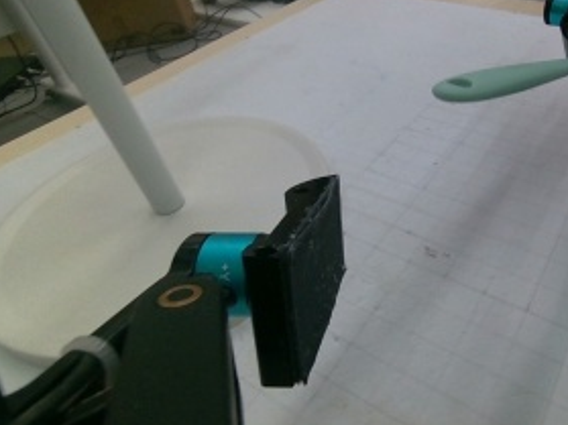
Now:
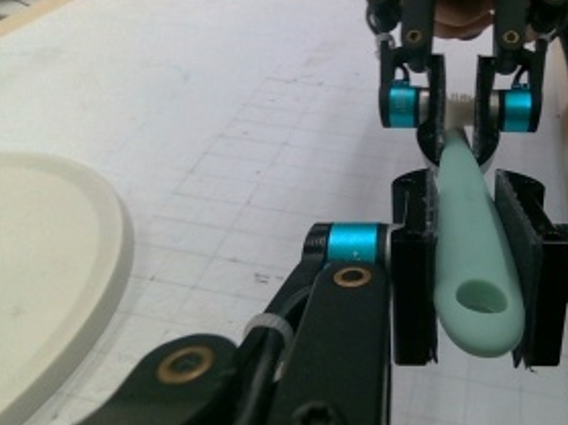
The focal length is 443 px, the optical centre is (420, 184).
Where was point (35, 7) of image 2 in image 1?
[276, 13]
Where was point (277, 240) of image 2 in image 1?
[447, 223]
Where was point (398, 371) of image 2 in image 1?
[544, 360]
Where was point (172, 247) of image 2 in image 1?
[361, 211]
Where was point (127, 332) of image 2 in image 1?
hidden
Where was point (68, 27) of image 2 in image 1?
[299, 29]
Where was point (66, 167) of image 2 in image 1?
[292, 135]
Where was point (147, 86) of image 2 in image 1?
[353, 80]
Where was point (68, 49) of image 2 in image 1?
[297, 46]
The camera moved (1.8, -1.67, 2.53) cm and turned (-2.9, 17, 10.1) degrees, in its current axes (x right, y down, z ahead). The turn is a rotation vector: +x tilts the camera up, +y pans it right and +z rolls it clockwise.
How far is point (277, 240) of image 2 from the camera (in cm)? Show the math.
Match in image 1: (447, 223)
Lens distortion: small
With the camera's turn undone = (447, 223) rotated by (2.9, -17, -10.1) degrees = (319, 207)
Disparity in x = 319 - 277 = 42 px
Pixels from centre = 319 - 420 = -101 px
Depth = (focal length * move right - pixels from centre * move ahead) / disparity = (443 * 1.8 - (-101) * 2.53) / 42 = (797.4 - (-255.53)) / 42 = 1052.93 / 42 = 25.1 cm
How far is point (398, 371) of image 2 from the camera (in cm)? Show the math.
Match in image 1: (544, 360)
Lens distortion: small
With the camera's turn undone = (544, 360) rotated by (2.9, -17, -10.1) degrees = (434, 316)
Disparity in y = 316 - 371 = -55 px
Pixels from centre = 316 - 184 = 132 px
Depth = (focal length * move down - pixels from centre * move ahead) / disparity = (443 * (-1.67) - 132 * 2.53) / (-55) = (-739.81 - 333.96) / (-55) = -1073.77 / (-55) = 19.5 cm
